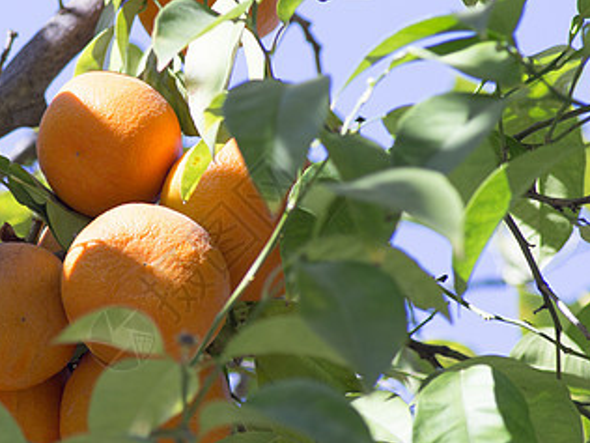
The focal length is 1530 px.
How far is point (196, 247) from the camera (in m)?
0.681
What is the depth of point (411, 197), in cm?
48.9
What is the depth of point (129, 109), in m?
0.737
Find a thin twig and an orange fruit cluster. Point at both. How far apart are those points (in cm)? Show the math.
Thin twig: at (540, 288), depth ≈ 75.3 cm
Orange fruit cluster: at (55, 292), depth ≈ 71.0 cm
Offset in the image plane ≈ 23.6 cm
Depth offset = 75.3 − 71.0 = 4.3 cm
Straight-line distance = √(offset in the image plane² + depth offset²) = √(23.6² + 4.3²) = 24.0 cm
